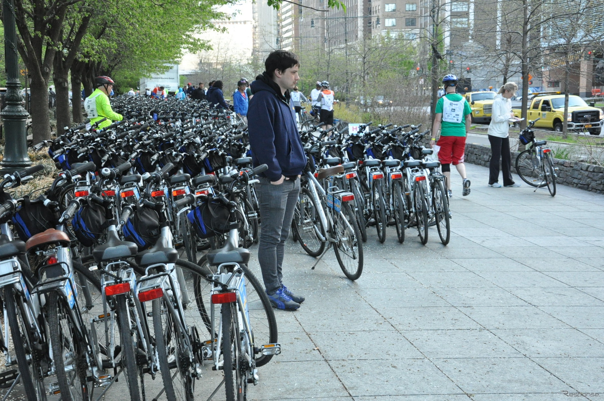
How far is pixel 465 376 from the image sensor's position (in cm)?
399

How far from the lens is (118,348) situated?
138 inches

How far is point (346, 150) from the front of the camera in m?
9.20

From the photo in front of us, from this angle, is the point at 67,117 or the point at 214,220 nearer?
the point at 214,220

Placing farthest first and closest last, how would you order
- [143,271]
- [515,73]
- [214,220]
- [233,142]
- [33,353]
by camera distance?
[515,73]
[233,142]
[214,220]
[143,271]
[33,353]

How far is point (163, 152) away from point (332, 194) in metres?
2.53

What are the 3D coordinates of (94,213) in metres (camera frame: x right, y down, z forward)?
(-1.45, 0.09, 4.62)

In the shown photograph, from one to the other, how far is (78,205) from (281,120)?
5.18 feet

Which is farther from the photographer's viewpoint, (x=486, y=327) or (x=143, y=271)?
(x=486, y=327)

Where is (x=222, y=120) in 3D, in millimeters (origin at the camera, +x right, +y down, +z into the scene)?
(-1801, -1794, 14922)

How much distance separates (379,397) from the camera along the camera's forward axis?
370 centimetres

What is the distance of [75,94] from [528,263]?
22.0 metres

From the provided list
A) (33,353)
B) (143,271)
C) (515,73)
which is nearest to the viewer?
(33,353)

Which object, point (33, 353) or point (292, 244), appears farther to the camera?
point (292, 244)

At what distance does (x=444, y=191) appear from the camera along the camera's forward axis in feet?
24.0

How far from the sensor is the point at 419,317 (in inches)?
199

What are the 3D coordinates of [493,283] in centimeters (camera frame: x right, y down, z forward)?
(174, 75, 602)

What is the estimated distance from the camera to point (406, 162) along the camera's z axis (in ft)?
24.7

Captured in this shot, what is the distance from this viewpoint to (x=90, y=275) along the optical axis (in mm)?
3895

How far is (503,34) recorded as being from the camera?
18.3 m

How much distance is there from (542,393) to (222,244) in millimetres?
2843

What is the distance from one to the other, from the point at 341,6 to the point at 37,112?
29.1 ft

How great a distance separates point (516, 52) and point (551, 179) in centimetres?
792
